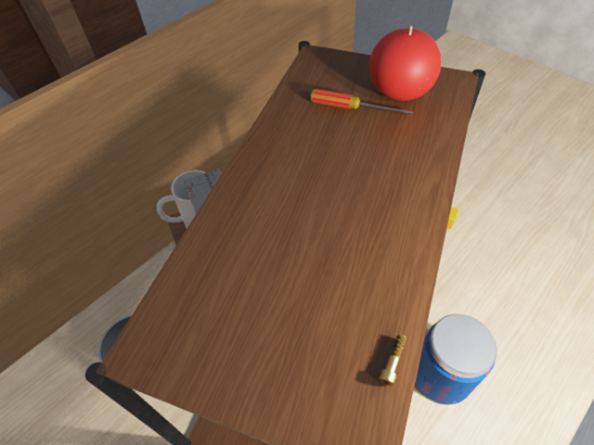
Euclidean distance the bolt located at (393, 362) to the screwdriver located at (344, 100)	0.322 meters
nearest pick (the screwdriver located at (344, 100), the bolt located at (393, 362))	the bolt
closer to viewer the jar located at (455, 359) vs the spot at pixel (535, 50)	the jar located at (455, 359)
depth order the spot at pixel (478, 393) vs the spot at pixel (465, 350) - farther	the spot at pixel (478, 393)
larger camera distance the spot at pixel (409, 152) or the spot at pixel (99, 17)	the spot at pixel (99, 17)
